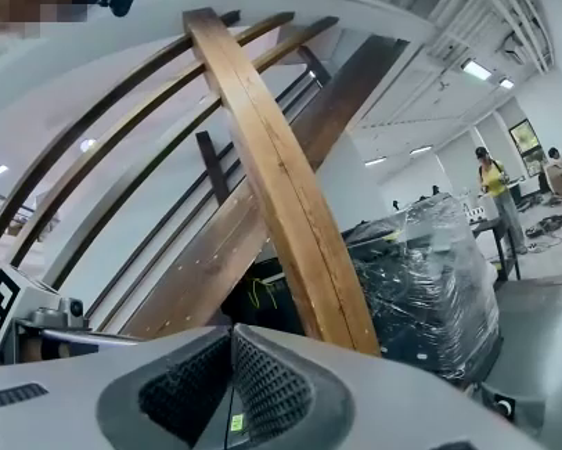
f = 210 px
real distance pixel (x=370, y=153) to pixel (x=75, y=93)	462.8 centimeters
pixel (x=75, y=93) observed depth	114.1 centimeters
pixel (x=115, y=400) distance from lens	3.4 centimeters
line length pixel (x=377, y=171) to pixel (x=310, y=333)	432.3 centimeters
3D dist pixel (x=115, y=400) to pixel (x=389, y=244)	102.4 centimeters
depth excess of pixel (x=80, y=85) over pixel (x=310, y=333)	52.6 centimeters
